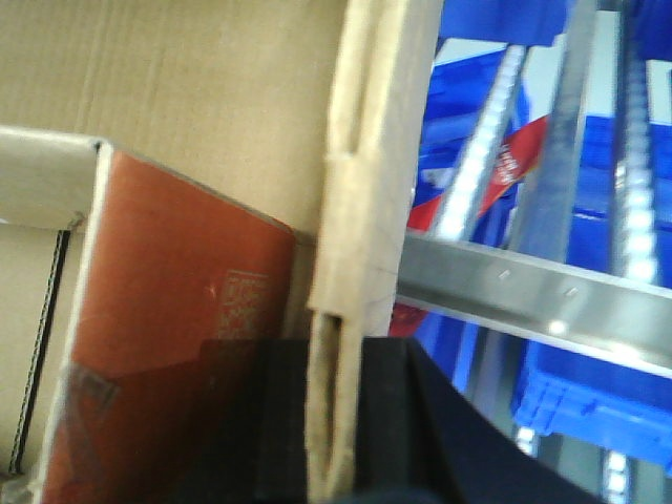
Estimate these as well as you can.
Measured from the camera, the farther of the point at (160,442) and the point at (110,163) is the point at (160,442).
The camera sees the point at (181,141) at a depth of 11.4 inches.
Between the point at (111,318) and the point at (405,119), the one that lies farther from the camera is the point at (405,119).
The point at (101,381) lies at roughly 3.3 inches from the camera.
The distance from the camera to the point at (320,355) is 3.1 inches.
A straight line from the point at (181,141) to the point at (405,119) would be 7.7 inches long.
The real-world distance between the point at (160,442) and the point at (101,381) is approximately 1.1 inches.
